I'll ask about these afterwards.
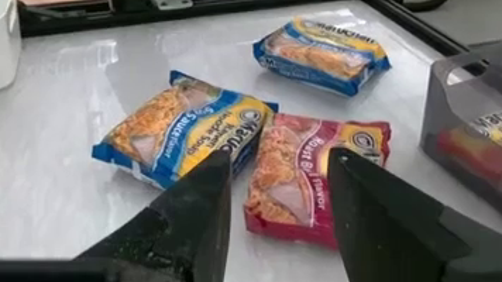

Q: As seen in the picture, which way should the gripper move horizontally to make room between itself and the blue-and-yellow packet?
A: left
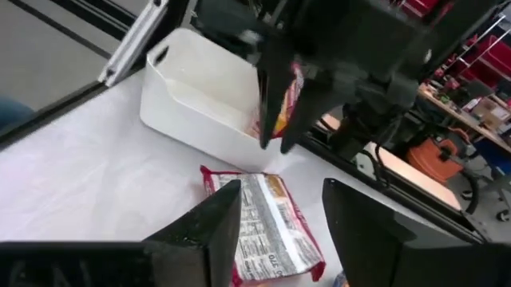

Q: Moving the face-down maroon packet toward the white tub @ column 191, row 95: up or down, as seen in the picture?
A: up
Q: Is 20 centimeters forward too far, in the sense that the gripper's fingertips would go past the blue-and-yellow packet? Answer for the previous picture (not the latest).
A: no
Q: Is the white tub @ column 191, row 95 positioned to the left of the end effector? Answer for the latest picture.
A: yes
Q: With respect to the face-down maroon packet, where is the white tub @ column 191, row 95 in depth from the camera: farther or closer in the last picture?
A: farther
